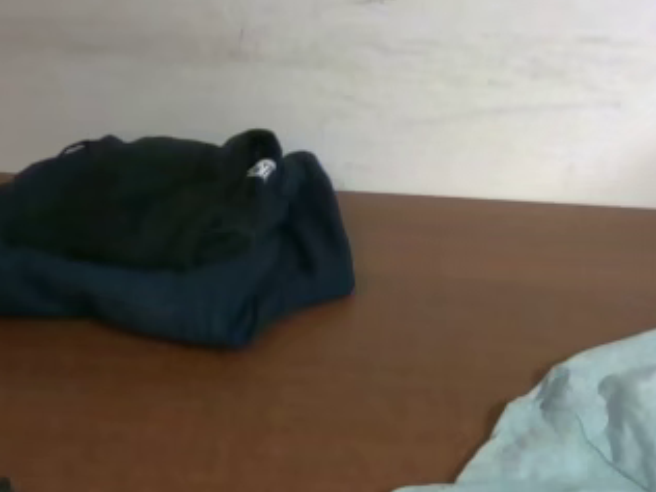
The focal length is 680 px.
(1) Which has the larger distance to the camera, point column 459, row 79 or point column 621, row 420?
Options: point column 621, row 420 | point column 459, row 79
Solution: point column 459, row 79
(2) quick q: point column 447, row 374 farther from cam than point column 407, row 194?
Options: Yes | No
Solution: No
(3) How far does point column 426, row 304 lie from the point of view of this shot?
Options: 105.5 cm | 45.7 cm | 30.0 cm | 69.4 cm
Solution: 45.7 cm
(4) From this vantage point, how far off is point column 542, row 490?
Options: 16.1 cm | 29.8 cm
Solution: 29.8 cm
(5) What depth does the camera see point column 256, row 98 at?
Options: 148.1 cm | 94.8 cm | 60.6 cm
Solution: 60.6 cm
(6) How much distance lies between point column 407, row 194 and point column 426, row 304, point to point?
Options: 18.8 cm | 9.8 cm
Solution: 18.8 cm
